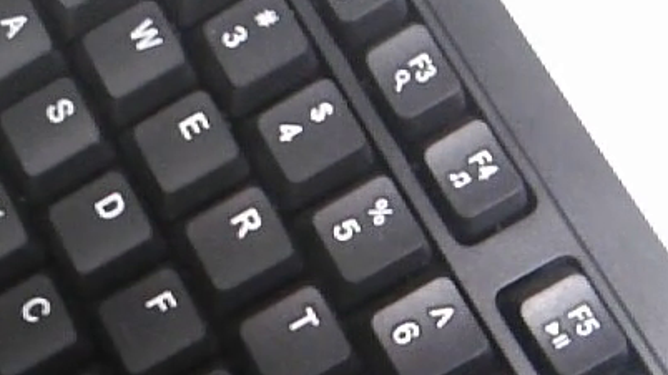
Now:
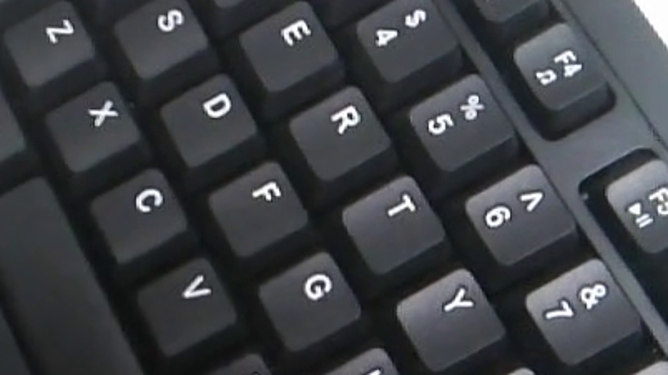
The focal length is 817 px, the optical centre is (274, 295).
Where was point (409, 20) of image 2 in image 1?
[315, 114]
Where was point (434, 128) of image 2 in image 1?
[340, 234]
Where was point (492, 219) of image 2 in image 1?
[400, 337]
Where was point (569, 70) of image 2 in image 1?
[484, 172]
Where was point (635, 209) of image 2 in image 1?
[552, 329]
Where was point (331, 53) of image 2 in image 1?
[231, 149]
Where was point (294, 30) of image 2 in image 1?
[192, 123]
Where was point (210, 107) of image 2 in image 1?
[102, 207]
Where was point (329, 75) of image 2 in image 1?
[230, 173]
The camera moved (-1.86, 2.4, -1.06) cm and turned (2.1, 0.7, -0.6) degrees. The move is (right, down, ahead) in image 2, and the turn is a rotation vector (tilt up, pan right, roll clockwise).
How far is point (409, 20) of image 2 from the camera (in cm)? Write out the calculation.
Same point in image 1: (315, 114)
Lens distortion: small
Without the rotation = (315, 114) rotated by (-2.1, -0.7, 0.6) degrees = (306, 146)
Parallax in y = 146 - 20 = 126 px
Pixels from centre = 146 - 295 = -149 px
Depth = (focal length * move down - pixels from centre * move ahead) / parallax = (817 * 2.4 - (-149) * (-1.06)) / 126 = (1960.8 - 157.94) / 126 = 1802.86 / 126 = 14.3 cm
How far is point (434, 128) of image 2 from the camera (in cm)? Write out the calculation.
Same point in image 1: (340, 234)
Lens distortion: small
Without the rotation = (340, 234) rotated by (-2.1, -0.7, 0.6) degrees = (330, 265)
Parallax in y = 265 - 128 = 137 px
Pixels from centre = 265 - 295 = -30 px
Depth = (focal length * move down - pixels from centre * move ahead) / parallax = (817 * 2.4 - (-30) * (-1.06)) / 137 = (1960.8 - 31.8) / 137 = 1929 / 137 = 14.1 cm
